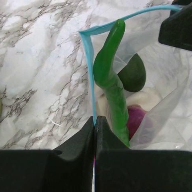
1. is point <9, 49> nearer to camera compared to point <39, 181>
nope
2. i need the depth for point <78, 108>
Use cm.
I'd estimate 35.0 cm.
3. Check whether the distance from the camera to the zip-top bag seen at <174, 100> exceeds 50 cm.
nope
